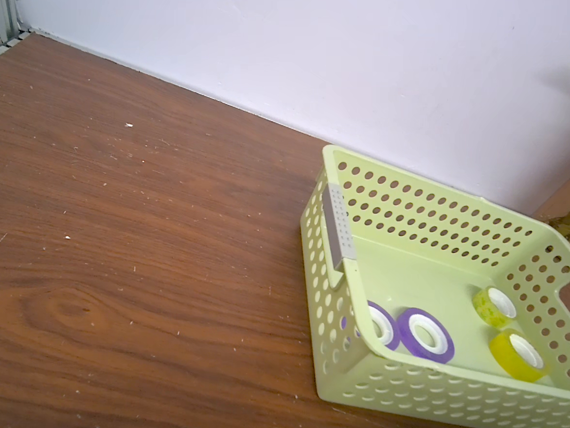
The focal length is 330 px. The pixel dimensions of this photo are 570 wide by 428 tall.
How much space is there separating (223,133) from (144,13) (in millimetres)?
199

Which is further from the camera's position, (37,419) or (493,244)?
(493,244)

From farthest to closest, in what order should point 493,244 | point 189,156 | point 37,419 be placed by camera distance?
point 493,244, point 189,156, point 37,419

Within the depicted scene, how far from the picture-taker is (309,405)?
0.223 meters

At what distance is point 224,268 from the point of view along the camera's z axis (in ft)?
0.927

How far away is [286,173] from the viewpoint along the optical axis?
436 millimetres

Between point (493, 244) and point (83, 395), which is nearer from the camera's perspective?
point (83, 395)

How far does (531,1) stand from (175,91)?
0.484m

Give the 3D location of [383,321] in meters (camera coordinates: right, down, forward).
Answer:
(0.088, 0.092, 0.298)

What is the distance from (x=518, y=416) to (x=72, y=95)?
51.7 cm

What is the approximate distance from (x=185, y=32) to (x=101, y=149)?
24.4 centimetres

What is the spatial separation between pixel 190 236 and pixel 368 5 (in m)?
0.392

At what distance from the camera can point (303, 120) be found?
580 mm

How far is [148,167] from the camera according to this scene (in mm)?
340

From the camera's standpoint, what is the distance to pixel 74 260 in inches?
9.03

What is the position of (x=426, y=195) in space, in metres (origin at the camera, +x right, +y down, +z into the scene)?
(0.149, -0.015, 0.377)

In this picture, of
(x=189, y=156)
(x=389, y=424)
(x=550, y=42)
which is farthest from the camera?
(x=550, y=42)

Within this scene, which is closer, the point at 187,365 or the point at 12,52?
the point at 187,365

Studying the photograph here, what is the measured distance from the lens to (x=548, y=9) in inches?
20.20

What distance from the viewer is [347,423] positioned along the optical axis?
0.225 meters

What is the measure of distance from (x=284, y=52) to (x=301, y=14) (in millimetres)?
48

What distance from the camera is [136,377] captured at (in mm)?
189

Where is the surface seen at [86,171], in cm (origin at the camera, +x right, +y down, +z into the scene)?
(-19.1, -3.8, 30.1)
